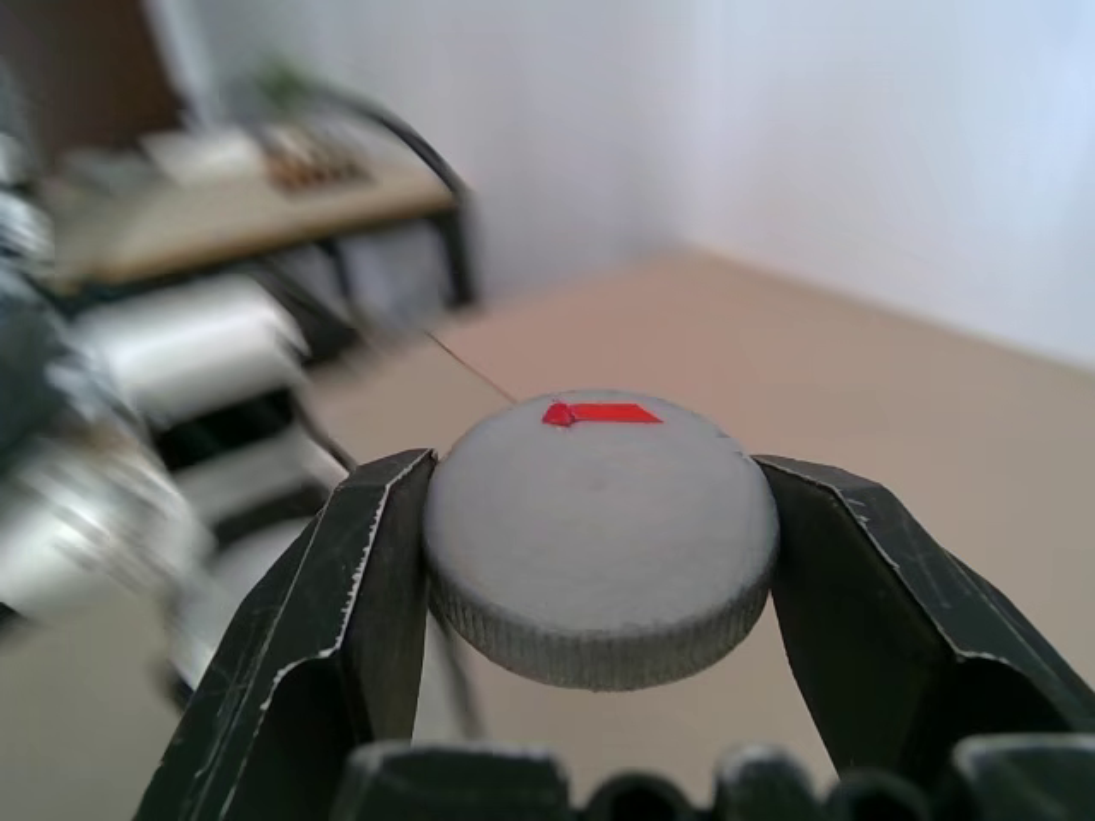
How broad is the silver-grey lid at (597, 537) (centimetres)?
4.4 centimetres.
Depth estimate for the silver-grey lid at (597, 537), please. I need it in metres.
0.084 metres.
